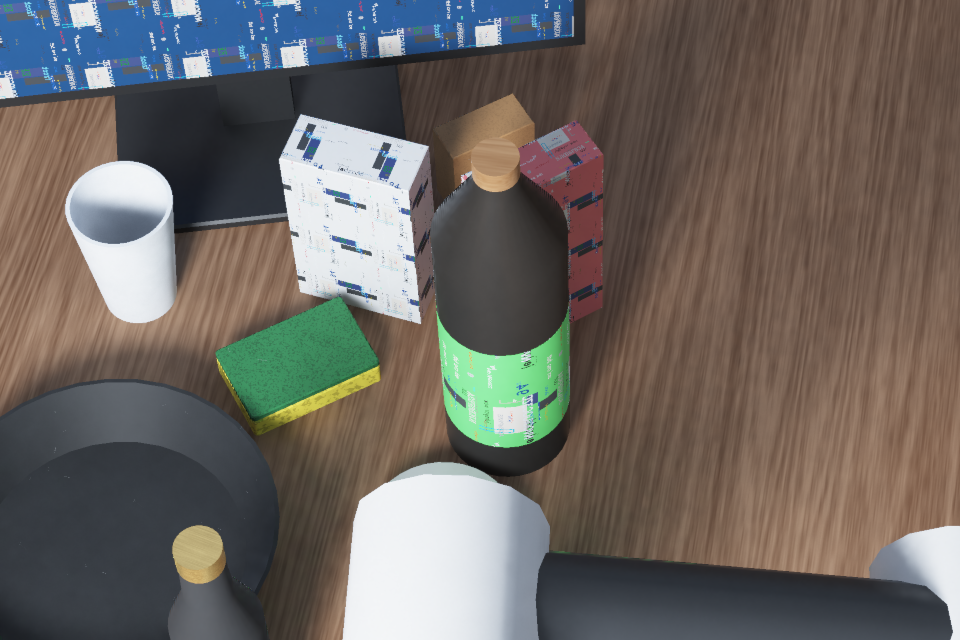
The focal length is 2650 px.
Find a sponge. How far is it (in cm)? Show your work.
Pixel: (298, 365)
Edges: (233, 394), (364, 335)
Span in the image = √((364 - 233)² + (394 - 335)²) = 144 px
Actual span ≈ 10.3 cm
Depth = focal length · actual span / span in the image = 2650 · 10.3 / 144 = 189.5 cm
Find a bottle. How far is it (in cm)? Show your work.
Pixel: (503, 315)
Edges: (436, 308), (568, 305)
Span in the image = √((568 - 436)² + (308 - 305)²) = 132 px
Actual span ≈ 8.6 cm
Depth = focal length · actual span / span in the image = 2650 · 8.6 / 132 = 172.7 cm
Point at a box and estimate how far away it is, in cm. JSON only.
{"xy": [360, 217], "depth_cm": 184.1}
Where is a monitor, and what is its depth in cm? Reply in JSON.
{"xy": [249, 77], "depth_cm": 196.7}
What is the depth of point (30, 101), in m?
1.961
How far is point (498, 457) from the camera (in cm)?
183.5
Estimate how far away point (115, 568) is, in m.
1.821
